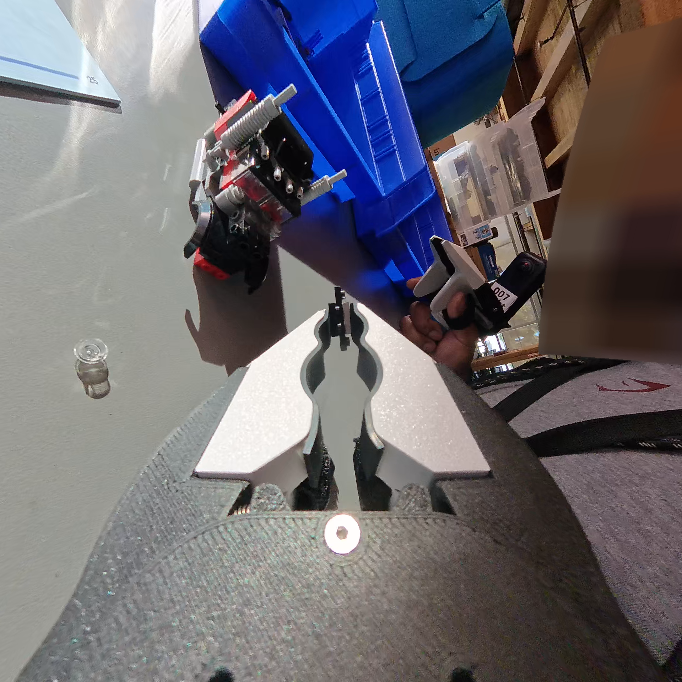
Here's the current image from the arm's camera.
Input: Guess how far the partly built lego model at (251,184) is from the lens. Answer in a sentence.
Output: The depth is 12.7cm.
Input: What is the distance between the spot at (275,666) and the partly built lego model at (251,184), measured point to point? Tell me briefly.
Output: Around 14.7cm, point to point.
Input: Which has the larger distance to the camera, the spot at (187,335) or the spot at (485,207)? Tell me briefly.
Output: Probably the spot at (485,207).
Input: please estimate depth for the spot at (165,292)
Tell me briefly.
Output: Roughly 11.7cm.
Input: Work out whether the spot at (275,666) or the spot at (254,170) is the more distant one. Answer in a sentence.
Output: The more distant is the spot at (254,170).
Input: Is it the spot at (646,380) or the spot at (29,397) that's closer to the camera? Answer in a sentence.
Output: It's the spot at (29,397).
